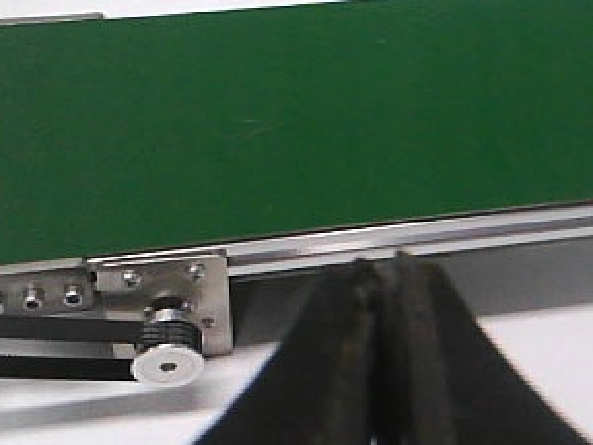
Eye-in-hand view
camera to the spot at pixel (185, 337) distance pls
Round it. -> 38 centimeters
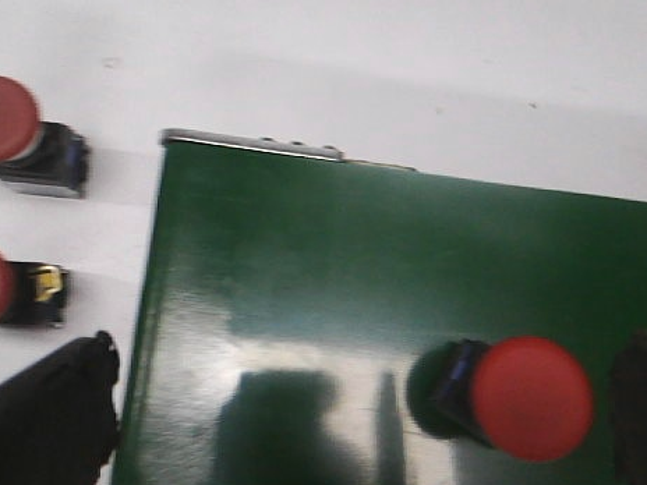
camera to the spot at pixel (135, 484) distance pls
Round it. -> 27 centimeters
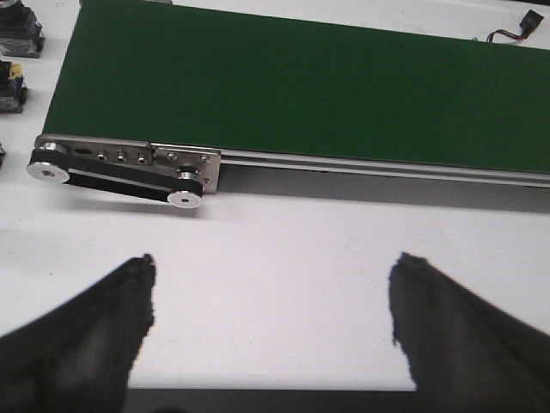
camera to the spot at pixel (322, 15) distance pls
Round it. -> 51 centimeters
